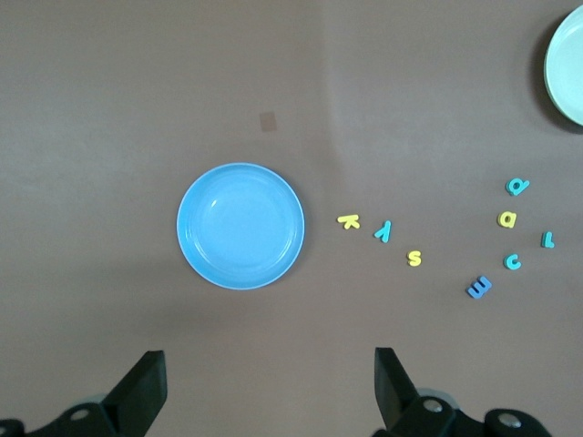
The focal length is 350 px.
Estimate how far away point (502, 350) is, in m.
0.597
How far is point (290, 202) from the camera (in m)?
0.556
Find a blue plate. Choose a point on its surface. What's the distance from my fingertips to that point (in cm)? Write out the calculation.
Where the fingertips would meet: at (272, 355), depth ≈ 16.4 cm
Blue plate: at (240, 223), depth ≈ 56.5 cm
Forward = object depth - fingertip depth = 56.5 - 16.4 = 40.1 cm
Right of the fingertips ≈ -7.6 cm
Down from the fingertips ≈ -6.1 cm
Straight-line distance = sqrt(forward^2 + right^2 + down^2) = sqrt(40.1^2 + (-7.6)^2 + (-6.1)^2) = 41.3 cm
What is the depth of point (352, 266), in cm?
58.0
